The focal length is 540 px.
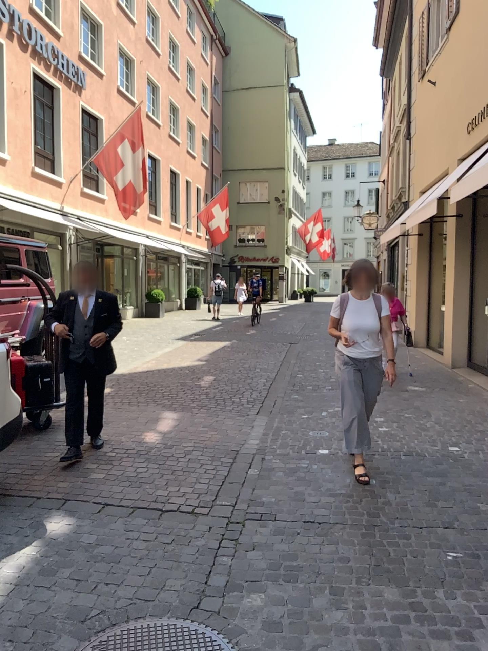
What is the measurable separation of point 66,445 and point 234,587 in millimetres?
2365

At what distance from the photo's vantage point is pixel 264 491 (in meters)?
4.00

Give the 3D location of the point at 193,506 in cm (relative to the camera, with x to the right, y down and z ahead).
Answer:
(-35, 124, 371)

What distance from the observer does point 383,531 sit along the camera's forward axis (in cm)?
333

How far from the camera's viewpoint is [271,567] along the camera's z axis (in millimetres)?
2949

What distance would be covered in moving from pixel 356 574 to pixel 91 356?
2.81 m

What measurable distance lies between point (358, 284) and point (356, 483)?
1.54m

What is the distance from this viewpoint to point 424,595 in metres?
2.66

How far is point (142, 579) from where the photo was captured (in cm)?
280

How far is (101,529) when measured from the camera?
3328 millimetres

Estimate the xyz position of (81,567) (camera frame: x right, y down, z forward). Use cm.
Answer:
(-87, 130, 290)

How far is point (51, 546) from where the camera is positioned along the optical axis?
3104mm

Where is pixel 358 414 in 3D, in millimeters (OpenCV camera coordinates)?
(933, 748, 4480)

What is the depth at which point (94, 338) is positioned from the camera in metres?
4.62

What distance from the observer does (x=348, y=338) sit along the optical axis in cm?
441

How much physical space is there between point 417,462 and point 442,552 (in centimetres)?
147
